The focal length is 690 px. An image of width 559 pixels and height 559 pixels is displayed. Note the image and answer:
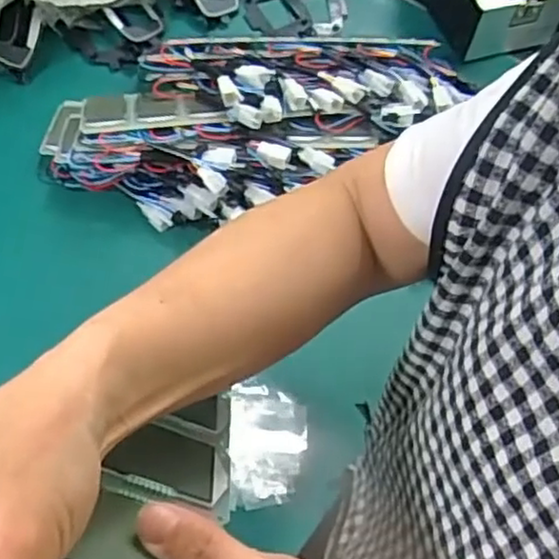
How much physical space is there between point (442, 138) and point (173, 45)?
1.579 ft

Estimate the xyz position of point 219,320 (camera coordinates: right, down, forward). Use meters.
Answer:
(-0.025, 0.017, 0.285)

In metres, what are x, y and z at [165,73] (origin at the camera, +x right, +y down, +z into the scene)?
(-0.119, -0.215, 0.711)

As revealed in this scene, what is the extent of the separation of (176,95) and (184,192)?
0.107m

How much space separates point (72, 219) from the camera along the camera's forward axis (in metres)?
0.677

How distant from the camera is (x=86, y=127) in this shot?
65.0 centimetres

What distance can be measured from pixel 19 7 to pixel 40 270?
298mm

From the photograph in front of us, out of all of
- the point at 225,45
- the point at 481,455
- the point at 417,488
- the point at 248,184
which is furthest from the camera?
the point at 225,45

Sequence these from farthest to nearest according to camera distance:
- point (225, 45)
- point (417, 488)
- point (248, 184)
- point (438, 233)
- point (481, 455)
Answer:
1. point (225, 45)
2. point (248, 184)
3. point (417, 488)
4. point (438, 233)
5. point (481, 455)

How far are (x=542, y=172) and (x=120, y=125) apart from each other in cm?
46.9

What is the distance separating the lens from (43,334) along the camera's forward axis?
2.125 feet

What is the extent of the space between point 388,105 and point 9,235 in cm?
38.8

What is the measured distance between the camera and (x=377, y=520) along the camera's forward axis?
1.471 ft

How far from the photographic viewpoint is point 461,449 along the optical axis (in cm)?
31.0

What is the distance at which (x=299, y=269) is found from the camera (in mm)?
322

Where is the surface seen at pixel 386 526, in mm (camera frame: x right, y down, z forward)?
(66, 151, 427)

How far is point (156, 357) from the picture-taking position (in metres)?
0.260

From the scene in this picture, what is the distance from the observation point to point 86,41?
785 millimetres

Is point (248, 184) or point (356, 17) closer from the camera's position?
point (248, 184)

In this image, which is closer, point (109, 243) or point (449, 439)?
point (449, 439)

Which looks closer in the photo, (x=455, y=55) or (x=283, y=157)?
(x=283, y=157)

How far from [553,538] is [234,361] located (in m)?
0.142

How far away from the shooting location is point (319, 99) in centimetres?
67.5
